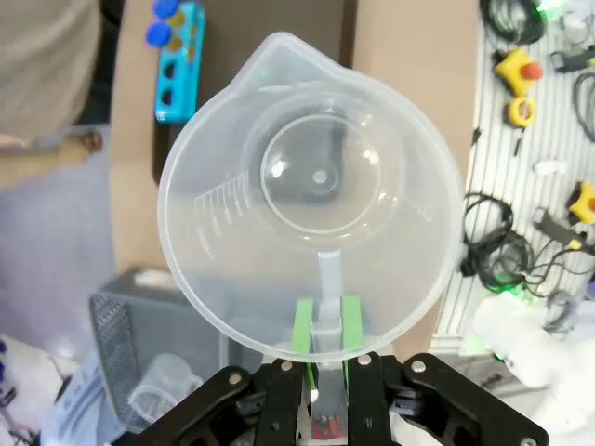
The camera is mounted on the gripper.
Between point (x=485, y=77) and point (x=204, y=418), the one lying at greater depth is point (x=485, y=77).
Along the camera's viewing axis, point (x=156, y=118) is 18 inches out.
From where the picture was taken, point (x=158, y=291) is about 19 inches away.
